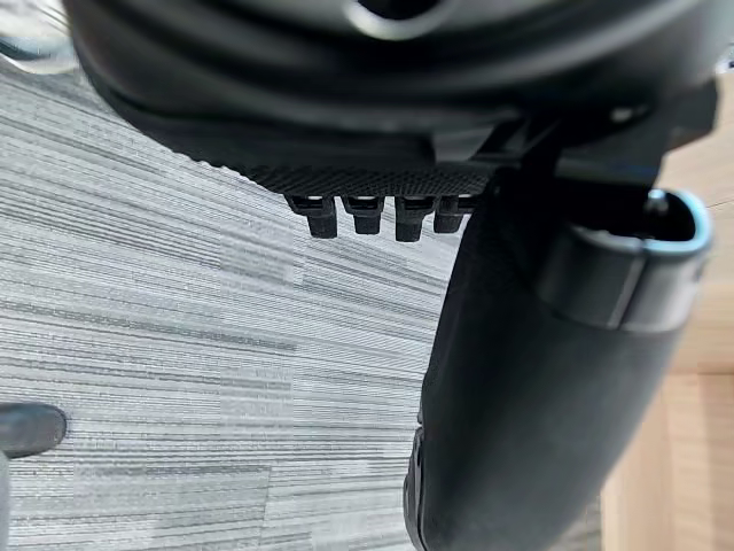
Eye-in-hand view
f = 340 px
From where this photo was taken, how far away is pixel <240, 324>?
About 0.610 metres.

What distance separates pixel <44, 268> from the camera?
About 0.466 metres.

For the log: distance between pixel <197, 214> and pixel <44, 268>?
About 0.215 metres.

How far away does pixel <413, 519> sit from the point where this was shot?
About 0.073 metres.

